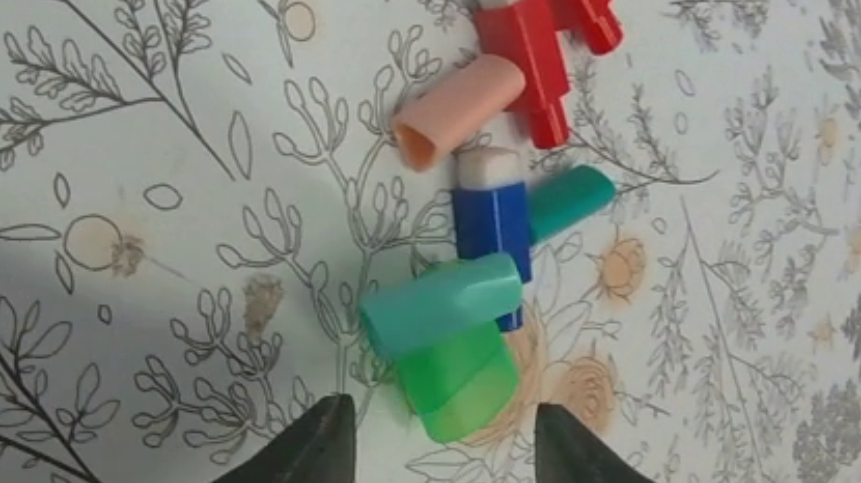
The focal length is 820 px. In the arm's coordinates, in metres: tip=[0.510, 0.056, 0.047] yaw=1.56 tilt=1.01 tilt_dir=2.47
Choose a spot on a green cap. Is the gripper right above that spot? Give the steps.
Green cap: pixel (459, 380)
Spot straight below the gripper: (352, 393)
Offset right in the image ~ 0.016 m
Offset up in the image ~ 0.003 m
Image right, in the arm's axes = (cos(yaw), sin(yaw)) = (cos(1.56), sin(1.56)) = (0.011, 1.000)
Image up, in the arm's axes = (-sin(yaw), cos(yaw)) = (-1.000, 0.011)
Move = offset right * image right + offset up * image up = 0.016 * (0.011, 1.000) + 0.003 * (-1.000, 0.011) = (-0.003, 0.016) m
Goal = tip + move = (0.510, 0.056) + (-0.003, 0.016) = (0.507, 0.072) m
Distance to move = sqrt((-0.003)**2 + 0.016**2) = 0.016 m
Lined up (within 0.02 m)? 0.016 < 0.02, so yes
